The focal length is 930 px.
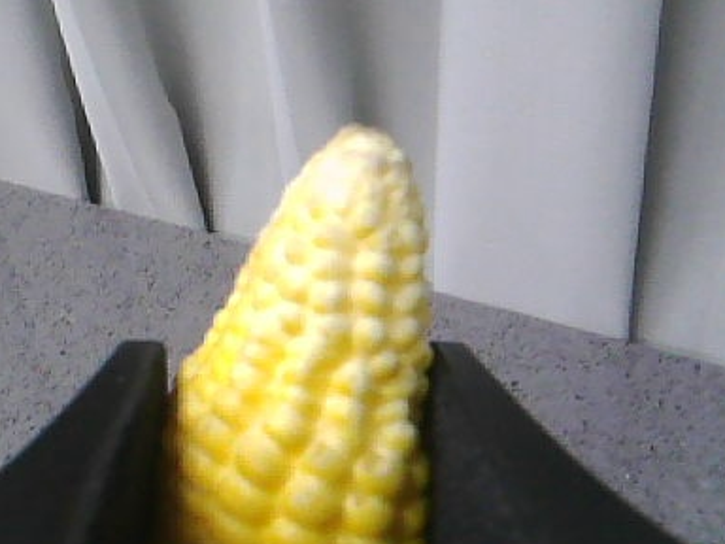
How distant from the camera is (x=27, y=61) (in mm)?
540

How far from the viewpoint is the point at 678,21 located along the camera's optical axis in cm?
36.2

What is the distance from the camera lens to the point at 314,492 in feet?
0.312

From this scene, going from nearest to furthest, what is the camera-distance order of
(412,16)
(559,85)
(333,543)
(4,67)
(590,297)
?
(333,543)
(559,85)
(412,16)
(590,297)
(4,67)

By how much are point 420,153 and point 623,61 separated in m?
0.127

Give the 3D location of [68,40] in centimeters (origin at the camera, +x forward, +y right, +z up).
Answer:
(49.1, -16.1, 12.6)

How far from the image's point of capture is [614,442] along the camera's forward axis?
433mm

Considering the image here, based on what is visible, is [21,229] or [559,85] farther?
[21,229]

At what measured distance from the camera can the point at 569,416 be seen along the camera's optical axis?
1.461 feet

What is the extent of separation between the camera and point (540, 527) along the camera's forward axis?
7.9cm

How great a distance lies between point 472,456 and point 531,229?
0.365 metres

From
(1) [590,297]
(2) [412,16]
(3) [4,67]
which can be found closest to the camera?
(2) [412,16]

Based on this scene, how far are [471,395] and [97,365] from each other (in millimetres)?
418

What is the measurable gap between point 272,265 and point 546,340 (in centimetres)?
39.2

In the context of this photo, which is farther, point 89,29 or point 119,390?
point 89,29

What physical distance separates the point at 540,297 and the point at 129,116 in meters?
0.245

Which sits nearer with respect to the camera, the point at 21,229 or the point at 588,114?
the point at 588,114

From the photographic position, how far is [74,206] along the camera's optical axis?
59.4 cm

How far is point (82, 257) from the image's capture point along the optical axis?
1.819 ft

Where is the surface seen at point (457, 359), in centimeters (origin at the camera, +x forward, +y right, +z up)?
(10.9, 1.1, -1.0)

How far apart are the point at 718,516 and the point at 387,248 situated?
0.347 metres

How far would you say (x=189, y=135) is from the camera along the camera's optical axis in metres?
0.534

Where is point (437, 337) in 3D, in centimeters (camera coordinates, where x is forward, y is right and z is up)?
(48.7, 3.7, -3.3)
